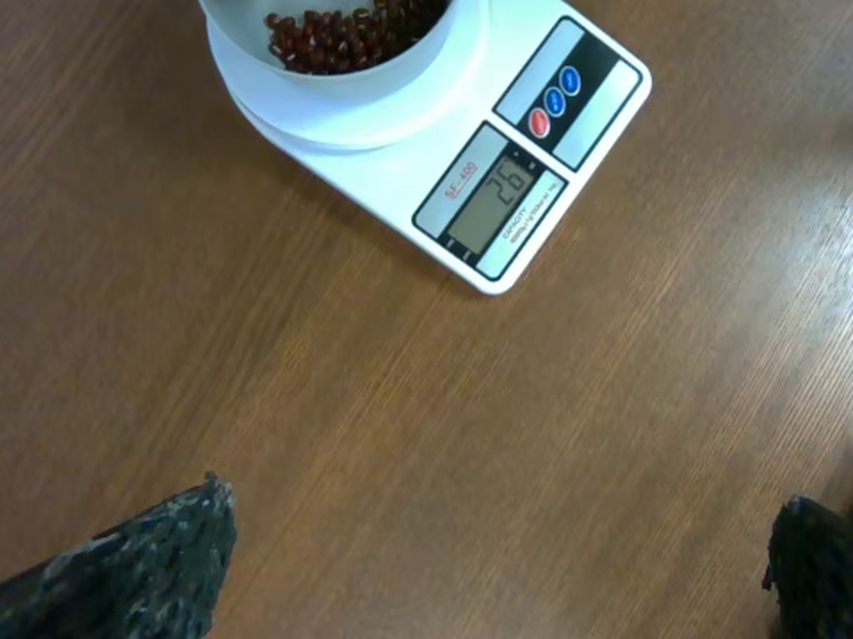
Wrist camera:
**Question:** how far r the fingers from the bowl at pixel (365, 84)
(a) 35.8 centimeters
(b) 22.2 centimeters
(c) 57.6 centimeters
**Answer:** b

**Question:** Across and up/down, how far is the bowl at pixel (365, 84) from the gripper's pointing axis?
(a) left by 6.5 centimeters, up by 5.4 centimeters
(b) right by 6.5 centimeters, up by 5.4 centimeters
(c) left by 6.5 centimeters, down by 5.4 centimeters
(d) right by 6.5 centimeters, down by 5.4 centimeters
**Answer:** a

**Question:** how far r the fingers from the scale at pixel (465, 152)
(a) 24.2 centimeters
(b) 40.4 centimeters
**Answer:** a

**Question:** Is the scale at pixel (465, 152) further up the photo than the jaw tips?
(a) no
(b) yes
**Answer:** b

